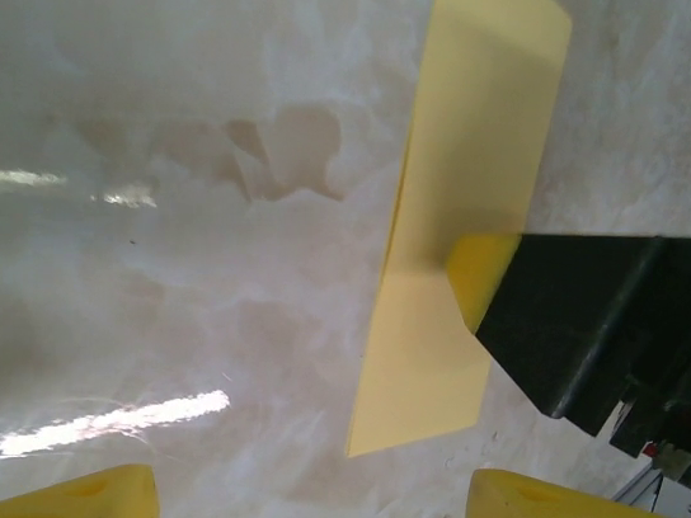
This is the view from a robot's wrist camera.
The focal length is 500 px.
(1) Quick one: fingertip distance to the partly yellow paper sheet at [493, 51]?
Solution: The separation between the fingertips and the partly yellow paper sheet at [493, 51] measures 17.9 cm.
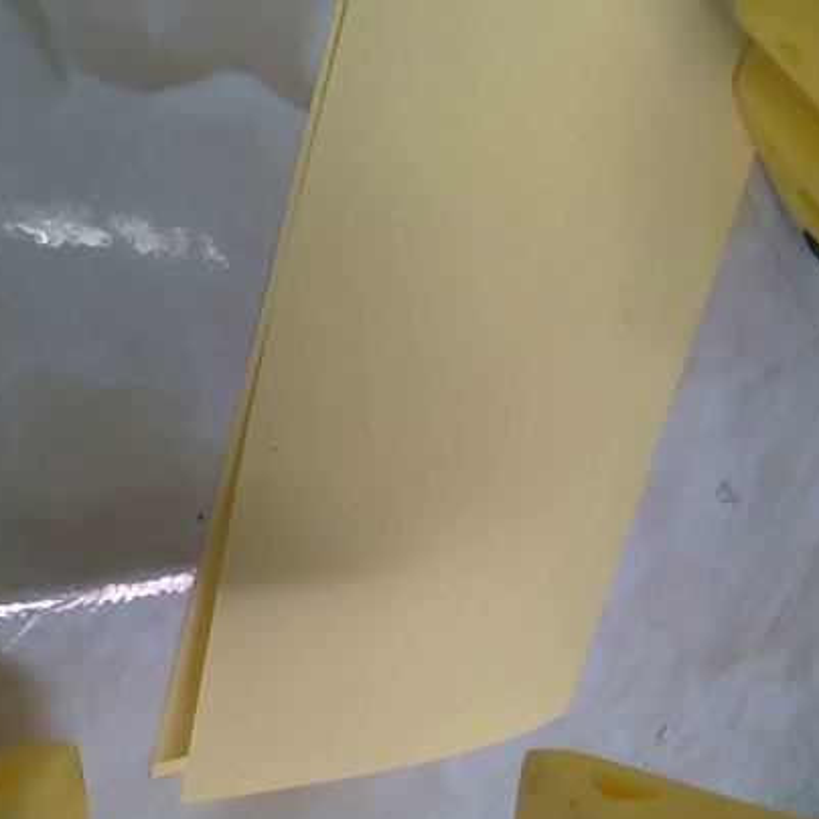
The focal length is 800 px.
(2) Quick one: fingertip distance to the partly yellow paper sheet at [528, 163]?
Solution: The separation between the fingertips and the partly yellow paper sheet at [528, 163] measures 8.8 cm.
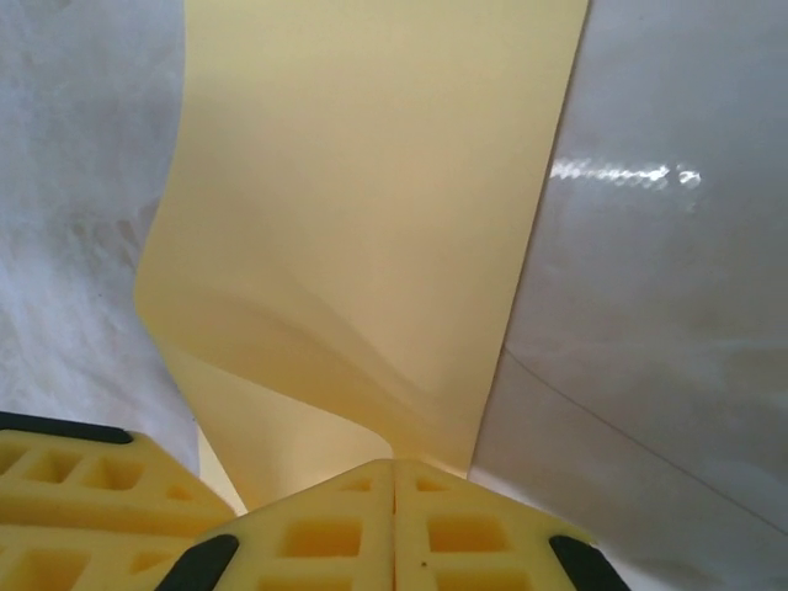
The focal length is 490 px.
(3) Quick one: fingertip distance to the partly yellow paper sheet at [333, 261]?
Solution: The separation between the fingertips and the partly yellow paper sheet at [333, 261] measures 4.8 cm.
